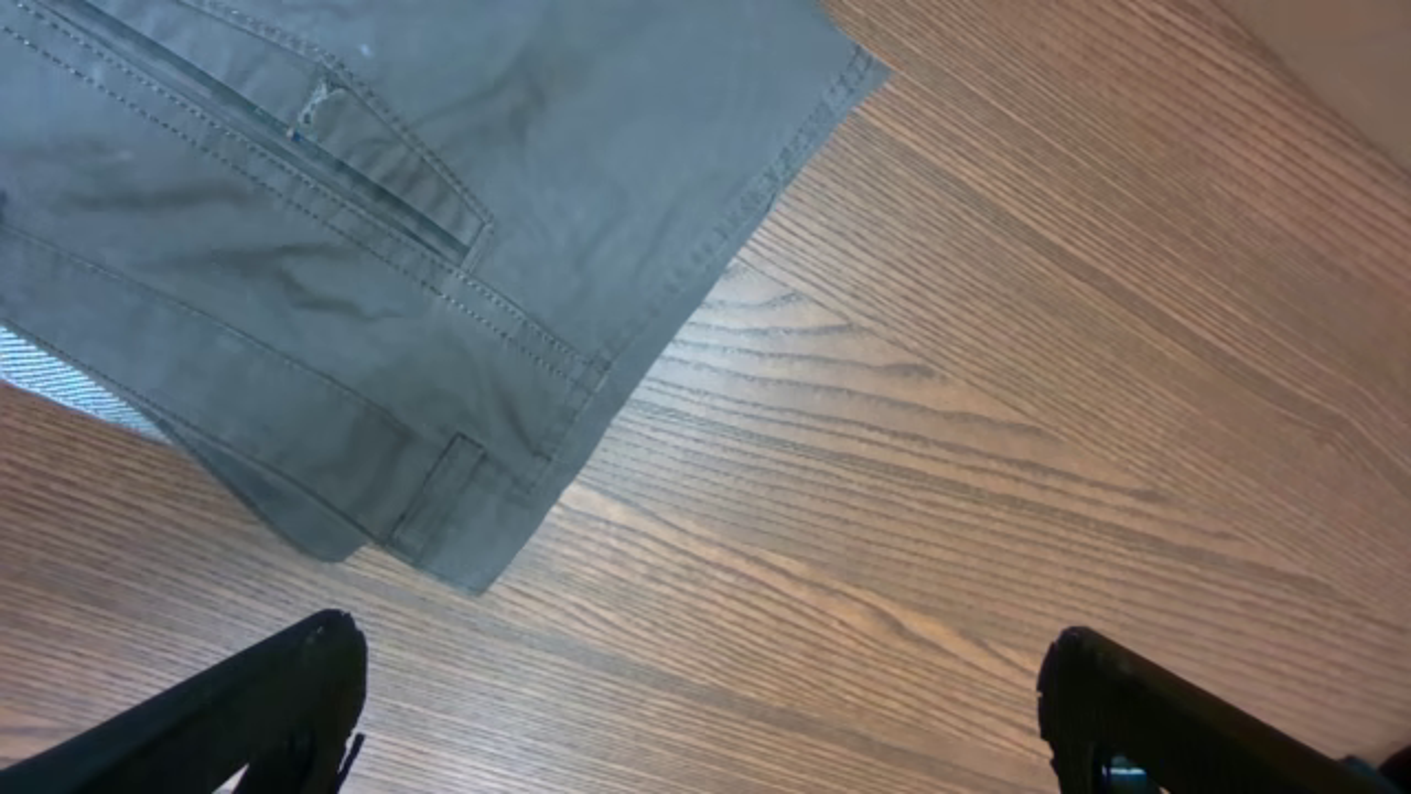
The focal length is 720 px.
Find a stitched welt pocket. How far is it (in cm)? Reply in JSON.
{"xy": [261, 106], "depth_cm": 21.5}
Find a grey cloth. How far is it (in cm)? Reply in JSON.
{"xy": [380, 221], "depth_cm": 22.9}
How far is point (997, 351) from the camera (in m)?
0.380
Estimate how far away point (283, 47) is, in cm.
21.2
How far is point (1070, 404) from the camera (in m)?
0.399
